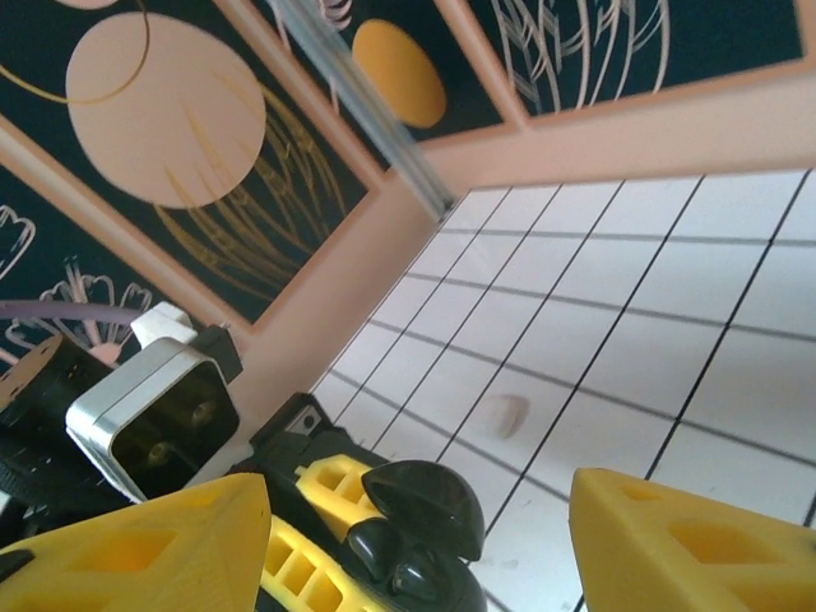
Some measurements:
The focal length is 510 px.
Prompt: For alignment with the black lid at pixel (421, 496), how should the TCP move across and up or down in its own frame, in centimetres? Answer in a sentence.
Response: Move 0.2 cm to the right and 4.0 cm down.

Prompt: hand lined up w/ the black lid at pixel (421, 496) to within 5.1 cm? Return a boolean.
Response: true

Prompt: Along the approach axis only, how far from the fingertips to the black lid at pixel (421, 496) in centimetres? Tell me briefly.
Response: The black lid at pixel (421, 496): 3.7 cm.

